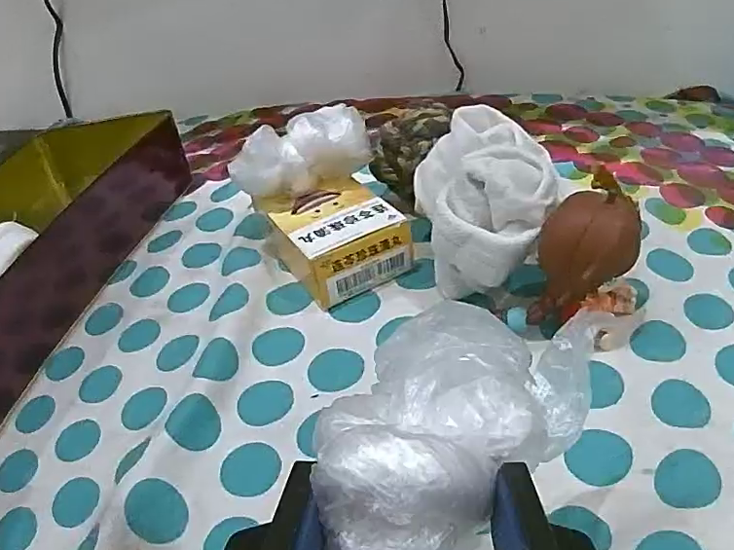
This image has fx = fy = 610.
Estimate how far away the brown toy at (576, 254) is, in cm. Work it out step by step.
True size ≈ 3.2 cm
Endpoints: (545, 221), (605, 284)
Apparent size = √((605 - 545)² + (284 - 221)²) = 87 px
Distance from the camera = focal length · true size / apparent size = 610 · 3.2 / 87 = 22.4 cm
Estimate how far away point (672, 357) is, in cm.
22.2
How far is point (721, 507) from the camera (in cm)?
17.4
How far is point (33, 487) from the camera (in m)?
0.218
